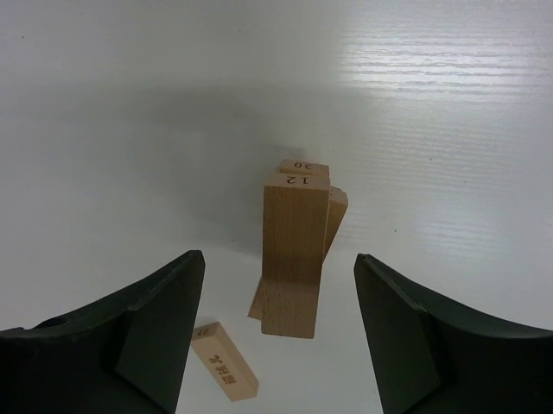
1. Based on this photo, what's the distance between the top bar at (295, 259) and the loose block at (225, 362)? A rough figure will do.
About 0.18 metres
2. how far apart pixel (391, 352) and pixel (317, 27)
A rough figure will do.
About 0.16 metres
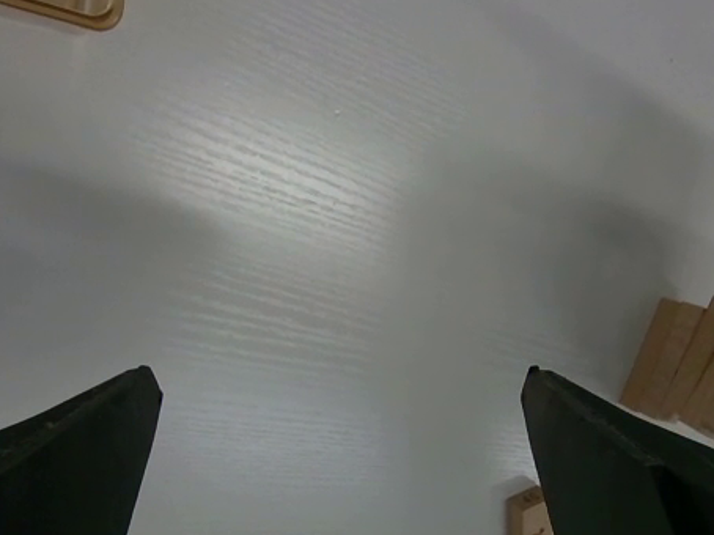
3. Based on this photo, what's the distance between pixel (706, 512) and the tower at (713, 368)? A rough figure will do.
About 0.33 metres
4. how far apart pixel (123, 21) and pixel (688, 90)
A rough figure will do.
About 0.30 metres
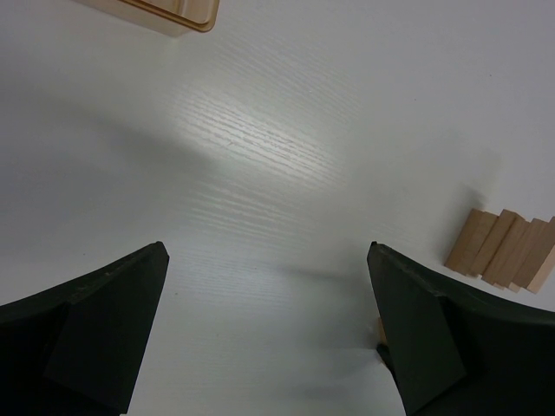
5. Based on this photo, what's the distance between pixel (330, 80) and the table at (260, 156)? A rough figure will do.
About 0.08 metres
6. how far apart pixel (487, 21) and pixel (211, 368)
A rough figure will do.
About 0.40 metres
